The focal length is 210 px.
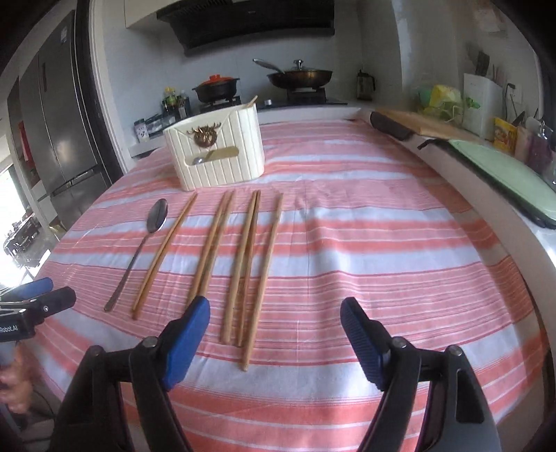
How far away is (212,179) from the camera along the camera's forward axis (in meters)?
0.351

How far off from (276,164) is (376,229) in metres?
0.238

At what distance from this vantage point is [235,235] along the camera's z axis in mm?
249

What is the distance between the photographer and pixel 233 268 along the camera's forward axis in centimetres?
20.9

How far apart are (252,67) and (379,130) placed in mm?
950

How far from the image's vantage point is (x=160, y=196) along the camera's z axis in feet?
1.209

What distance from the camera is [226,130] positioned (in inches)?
11.61

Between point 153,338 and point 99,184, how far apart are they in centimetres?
119.4

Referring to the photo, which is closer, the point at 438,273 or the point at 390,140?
the point at 438,273

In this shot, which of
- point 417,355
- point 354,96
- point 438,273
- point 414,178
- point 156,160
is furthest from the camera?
point 354,96

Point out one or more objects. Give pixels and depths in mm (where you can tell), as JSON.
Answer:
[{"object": "green tray", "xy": [511, 177]}, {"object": "cutting board", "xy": [427, 128], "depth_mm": 315}, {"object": "spoon", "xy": [138, 247], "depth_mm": 260}]

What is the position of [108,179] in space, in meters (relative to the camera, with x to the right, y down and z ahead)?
(-0.831, -0.304, 0.799)

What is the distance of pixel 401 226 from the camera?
0.220m

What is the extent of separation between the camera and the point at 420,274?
0.551 ft

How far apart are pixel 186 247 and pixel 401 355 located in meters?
0.243

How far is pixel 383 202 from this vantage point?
259 millimetres

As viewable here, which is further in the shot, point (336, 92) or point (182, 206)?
point (336, 92)

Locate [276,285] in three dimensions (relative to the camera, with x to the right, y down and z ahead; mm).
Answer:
(2, 40, 188)
